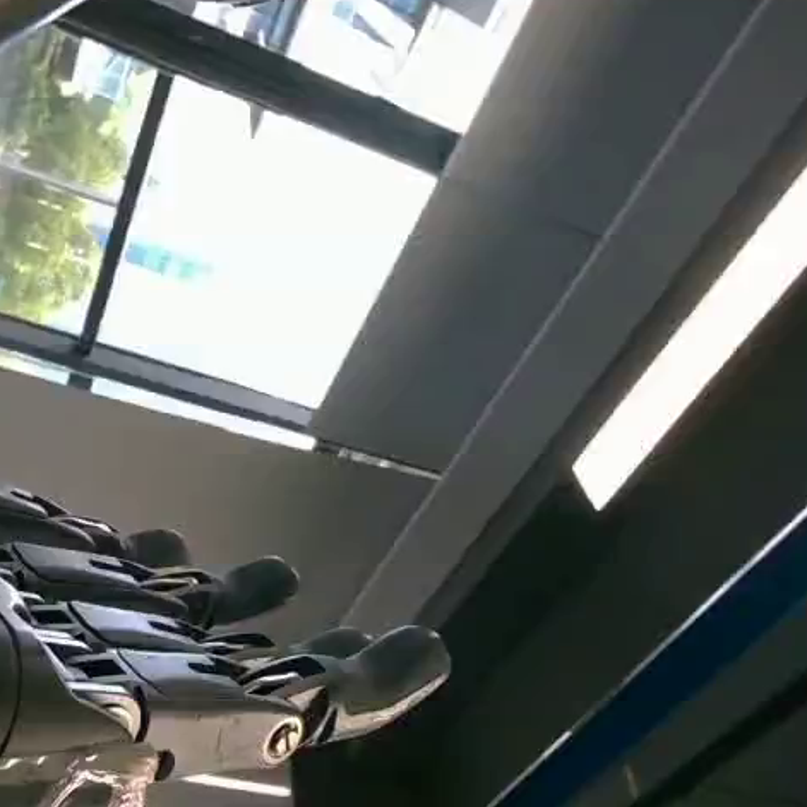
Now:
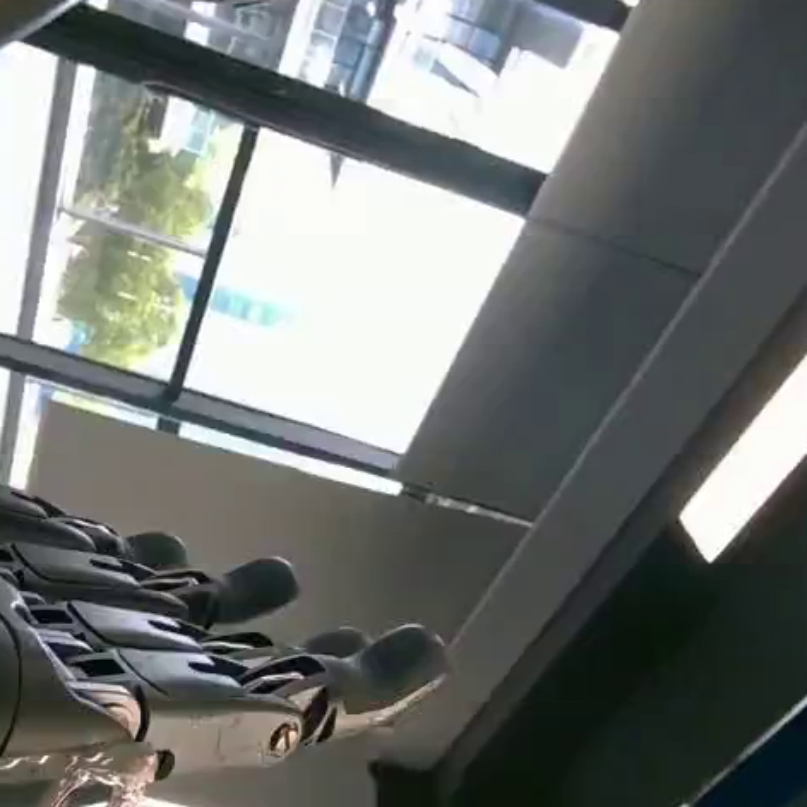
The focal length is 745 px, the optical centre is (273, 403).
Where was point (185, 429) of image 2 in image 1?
[98, 384]
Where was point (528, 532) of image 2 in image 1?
[436, 484]
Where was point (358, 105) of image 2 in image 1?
[278, 56]
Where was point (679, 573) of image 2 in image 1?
[571, 519]
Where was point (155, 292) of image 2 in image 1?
[68, 243]
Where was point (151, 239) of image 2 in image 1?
[63, 187]
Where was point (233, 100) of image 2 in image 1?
[149, 45]
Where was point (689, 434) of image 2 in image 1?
[586, 392]
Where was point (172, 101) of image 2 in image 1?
[85, 42]
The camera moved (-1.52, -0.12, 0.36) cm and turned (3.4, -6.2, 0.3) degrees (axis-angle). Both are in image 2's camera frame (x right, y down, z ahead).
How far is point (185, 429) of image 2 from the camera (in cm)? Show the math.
Match in image 1: (98, 384)
Lens distortion: small
Corrected for the turn = (98, 384) rotated by (-3.4, 6.2, -0.3) degrees = (181, 429)
Disparity in x = 181 - 185 = -4 px, too small to triangulate
Estimated depth ≈ 362.3 cm
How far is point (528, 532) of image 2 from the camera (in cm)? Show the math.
Match in image 1: (436, 484)
Lens distortion: small
Corrected for the turn = (436, 484) rotated by (-3.4, 6.2, -0.3) degrees = (525, 531)
Disparity in x = 525 - 528 = -3 px, too small to triangulate
Estimated depth ≈ 360.2 cm
